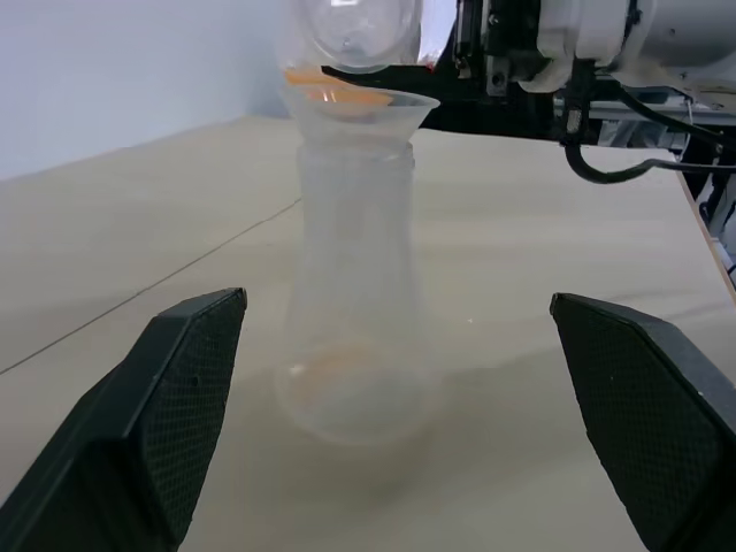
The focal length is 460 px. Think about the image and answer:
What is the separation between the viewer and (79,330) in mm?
291

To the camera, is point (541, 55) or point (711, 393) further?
point (541, 55)

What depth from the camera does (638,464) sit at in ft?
0.232

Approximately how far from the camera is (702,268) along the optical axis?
0.376 m

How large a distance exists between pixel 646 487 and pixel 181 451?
0.235ft

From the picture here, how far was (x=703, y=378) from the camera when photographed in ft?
0.207

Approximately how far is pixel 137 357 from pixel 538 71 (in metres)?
0.219

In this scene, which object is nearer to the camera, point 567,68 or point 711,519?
point 711,519

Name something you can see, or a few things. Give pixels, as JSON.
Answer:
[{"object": "bottle", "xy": [351, 300]}]

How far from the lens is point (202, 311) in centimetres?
8.0

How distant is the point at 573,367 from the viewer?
9.3cm

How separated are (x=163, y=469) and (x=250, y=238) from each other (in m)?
0.367

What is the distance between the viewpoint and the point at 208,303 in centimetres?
8.5

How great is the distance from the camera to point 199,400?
7.3 cm

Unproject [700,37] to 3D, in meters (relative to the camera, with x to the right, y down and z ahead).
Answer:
(0.152, -0.110, 0.204)

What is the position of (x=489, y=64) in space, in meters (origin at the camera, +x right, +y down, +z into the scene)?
(0.056, -0.100, 0.211)

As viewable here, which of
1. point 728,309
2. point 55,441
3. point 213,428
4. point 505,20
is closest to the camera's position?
point 55,441

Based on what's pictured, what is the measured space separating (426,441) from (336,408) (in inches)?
1.90
